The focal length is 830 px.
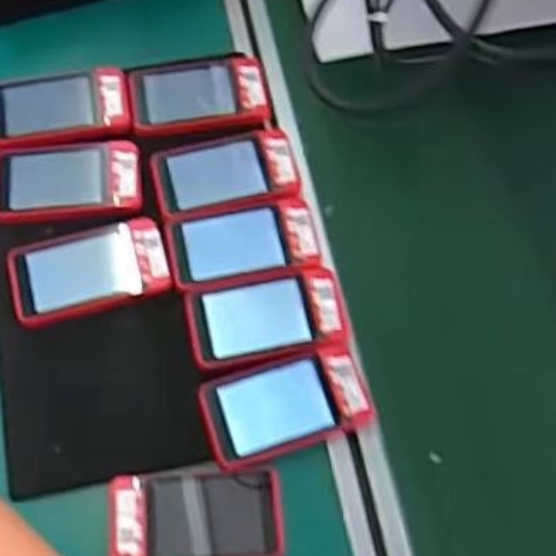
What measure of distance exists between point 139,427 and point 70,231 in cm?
16.4

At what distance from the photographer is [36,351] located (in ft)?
2.09

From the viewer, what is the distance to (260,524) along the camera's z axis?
61.3cm

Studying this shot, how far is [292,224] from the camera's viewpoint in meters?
0.68

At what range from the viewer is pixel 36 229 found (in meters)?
0.67

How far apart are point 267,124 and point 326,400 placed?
0.24 m

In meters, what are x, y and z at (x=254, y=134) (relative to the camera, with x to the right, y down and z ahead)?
(-0.020, -0.124, 0.704)

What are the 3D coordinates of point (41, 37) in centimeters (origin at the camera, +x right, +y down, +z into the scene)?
(-22.6, -22.9, 76.2)

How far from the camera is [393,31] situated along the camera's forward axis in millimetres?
626

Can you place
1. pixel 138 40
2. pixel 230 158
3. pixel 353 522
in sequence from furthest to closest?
pixel 138 40
pixel 230 158
pixel 353 522

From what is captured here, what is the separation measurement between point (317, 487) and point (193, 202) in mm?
241

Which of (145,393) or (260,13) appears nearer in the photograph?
(145,393)

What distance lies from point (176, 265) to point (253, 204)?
82 mm

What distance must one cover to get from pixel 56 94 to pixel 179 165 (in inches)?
5.14

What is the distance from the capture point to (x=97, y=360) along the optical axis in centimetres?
63.7

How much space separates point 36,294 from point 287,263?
199 mm

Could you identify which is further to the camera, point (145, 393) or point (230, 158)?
point (230, 158)

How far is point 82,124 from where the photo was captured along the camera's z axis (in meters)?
0.71

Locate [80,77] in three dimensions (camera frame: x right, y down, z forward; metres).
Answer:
(-0.174, -0.176, 0.707)

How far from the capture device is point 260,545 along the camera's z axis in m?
0.61

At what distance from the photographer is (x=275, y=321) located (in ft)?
2.15

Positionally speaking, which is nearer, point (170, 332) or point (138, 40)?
point (170, 332)

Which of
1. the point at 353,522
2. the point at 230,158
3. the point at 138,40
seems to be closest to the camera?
the point at 353,522
